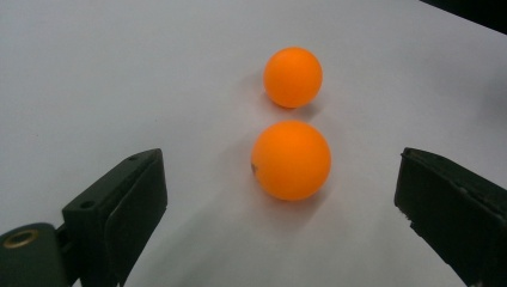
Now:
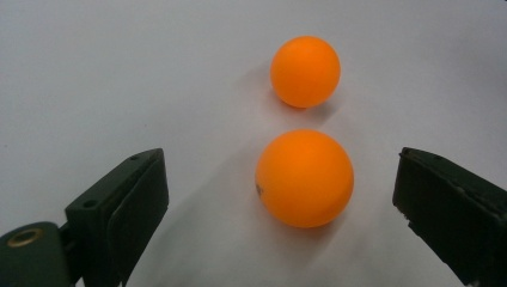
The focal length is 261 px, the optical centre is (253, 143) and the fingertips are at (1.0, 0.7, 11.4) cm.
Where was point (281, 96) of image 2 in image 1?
[273, 98]
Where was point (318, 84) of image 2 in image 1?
[304, 87]
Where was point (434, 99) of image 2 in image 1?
[405, 103]
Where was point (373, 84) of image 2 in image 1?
[352, 89]
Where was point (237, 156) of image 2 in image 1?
[235, 146]
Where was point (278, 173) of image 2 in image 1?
[270, 153]
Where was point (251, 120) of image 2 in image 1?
[247, 117]
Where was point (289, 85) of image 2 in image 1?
[280, 89]
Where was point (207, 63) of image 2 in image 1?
[207, 70]
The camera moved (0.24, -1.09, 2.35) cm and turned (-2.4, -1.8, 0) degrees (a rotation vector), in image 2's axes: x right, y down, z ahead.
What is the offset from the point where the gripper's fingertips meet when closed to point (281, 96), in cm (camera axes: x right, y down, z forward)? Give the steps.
In image 1: (273, 98)
Lens distortion: small, but the shift is too small to rely on once the turn is undone
Estimated depth: about 15.0 cm
Right of the camera = (x - centre x) * depth / focal length = (281 - 253) * 15.0 / 261 = 1.6 cm
Down from the camera = (y - centre y) * depth / focal length = (96 - 143) * 15.0 / 261 = -2.7 cm
Offset = (right, down, depth) - fingertips = (1.6, -2.7, 15.0) - (1.0, 0.7, 11.4) = (0.6, -3.4, 3.6) cm
Between the fingers? no
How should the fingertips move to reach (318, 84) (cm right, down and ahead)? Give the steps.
In image 1: (304, 87)
Lens distortion: small
With the camera's turn undone = (304, 87) rotated by (2.4, 1.8, 0) degrees = (313, 75)
Shift in y = 75 - 84 = -9 px, too small to triangulate
Estimated depth: about 13.7 cm
Right of the camera = (x - centre x) * depth / focal length = (318 - 253) * 13.7 / 261 = 3.4 cm
Down from the camera = (y - centre y) * depth / focal length = (84 - 143) * 13.7 / 261 = -3.1 cm
Offset = (right, down, depth) - fingertips = (3.4, -3.1, 13.7) - (1.0, 0.7, 11.4) = (2.4, -3.8, 2.3) cm
Between the fingers? no
